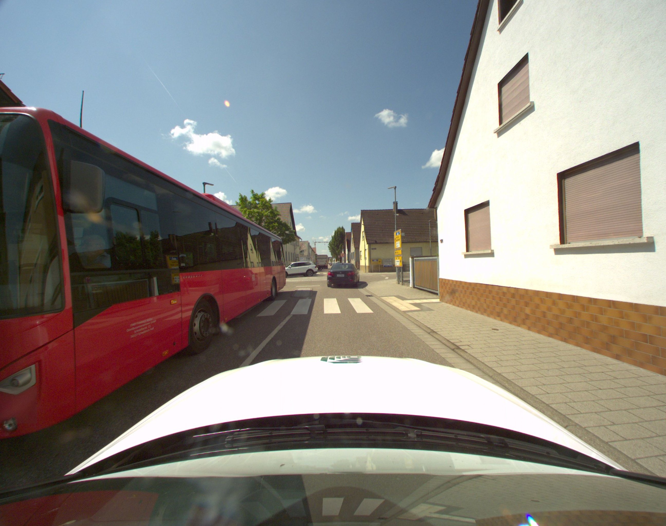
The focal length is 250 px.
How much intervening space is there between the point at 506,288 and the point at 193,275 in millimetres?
6299

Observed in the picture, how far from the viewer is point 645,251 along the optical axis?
312 cm

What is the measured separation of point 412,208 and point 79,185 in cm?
3779

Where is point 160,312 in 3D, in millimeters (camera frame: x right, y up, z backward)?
(-2330, -661, -3272)

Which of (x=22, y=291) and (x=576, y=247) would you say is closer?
(x=22, y=291)

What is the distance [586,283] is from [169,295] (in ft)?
20.4

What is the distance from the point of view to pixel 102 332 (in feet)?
7.95

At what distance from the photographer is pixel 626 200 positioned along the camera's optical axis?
3.35 metres

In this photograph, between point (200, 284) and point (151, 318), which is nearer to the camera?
point (151, 318)

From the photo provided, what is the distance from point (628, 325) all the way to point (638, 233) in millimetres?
1193

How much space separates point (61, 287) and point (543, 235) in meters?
6.67

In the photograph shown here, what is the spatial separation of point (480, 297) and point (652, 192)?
12.6ft

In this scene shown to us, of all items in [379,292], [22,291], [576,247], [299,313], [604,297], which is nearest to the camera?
[22,291]

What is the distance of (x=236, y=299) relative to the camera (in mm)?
6036

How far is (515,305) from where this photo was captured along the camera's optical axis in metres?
5.28

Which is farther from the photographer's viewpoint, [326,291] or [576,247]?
[326,291]

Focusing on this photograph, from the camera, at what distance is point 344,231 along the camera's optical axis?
198 ft

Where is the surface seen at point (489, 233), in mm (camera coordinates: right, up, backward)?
(3719, 679, -6110)

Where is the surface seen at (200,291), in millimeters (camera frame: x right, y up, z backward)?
(-2381, -512, -4306)

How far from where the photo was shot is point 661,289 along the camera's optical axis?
298 centimetres

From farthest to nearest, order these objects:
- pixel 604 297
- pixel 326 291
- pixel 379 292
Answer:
pixel 326 291, pixel 379 292, pixel 604 297

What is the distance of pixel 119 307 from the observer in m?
2.65

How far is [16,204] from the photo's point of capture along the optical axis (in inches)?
84.9
